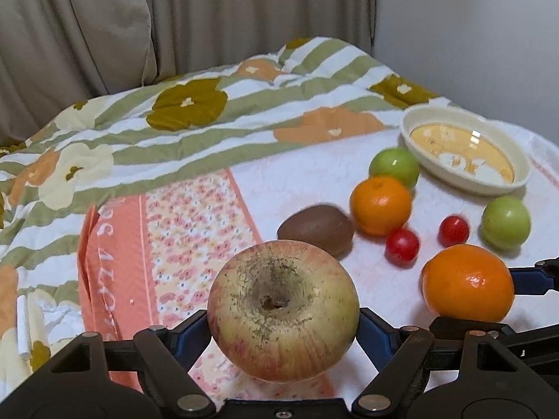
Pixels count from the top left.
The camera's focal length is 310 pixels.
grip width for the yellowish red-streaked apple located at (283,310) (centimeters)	7
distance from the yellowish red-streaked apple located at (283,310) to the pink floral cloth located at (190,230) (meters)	0.20
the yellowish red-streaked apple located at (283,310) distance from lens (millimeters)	123
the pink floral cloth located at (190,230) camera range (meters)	0.30
